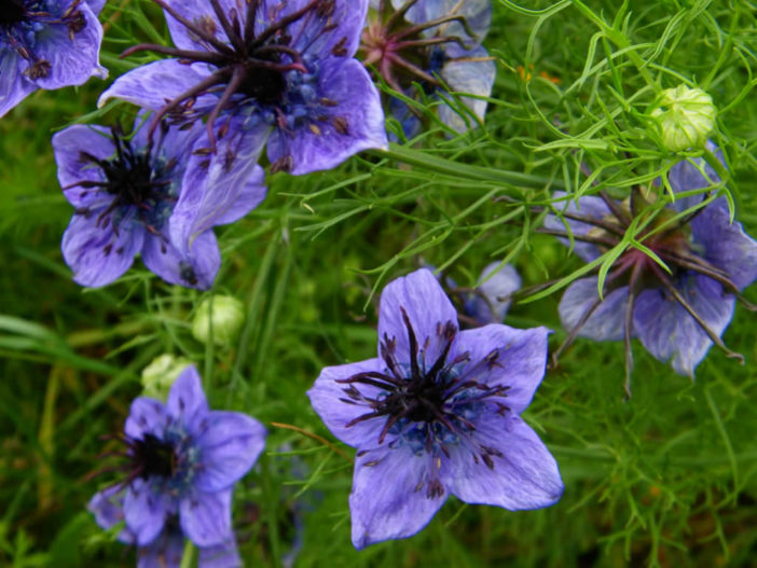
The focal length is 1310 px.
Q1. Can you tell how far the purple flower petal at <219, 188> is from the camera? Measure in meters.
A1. around 0.254 meters

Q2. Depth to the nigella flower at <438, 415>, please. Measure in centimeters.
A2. around 26.0 centimeters

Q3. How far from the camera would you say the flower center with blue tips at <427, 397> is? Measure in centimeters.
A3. around 26.5 centimeters

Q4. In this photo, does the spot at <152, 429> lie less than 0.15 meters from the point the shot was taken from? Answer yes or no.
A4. no

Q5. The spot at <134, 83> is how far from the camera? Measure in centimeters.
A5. around 24.8 centimeters

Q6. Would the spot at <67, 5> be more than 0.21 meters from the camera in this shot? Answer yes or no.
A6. yes

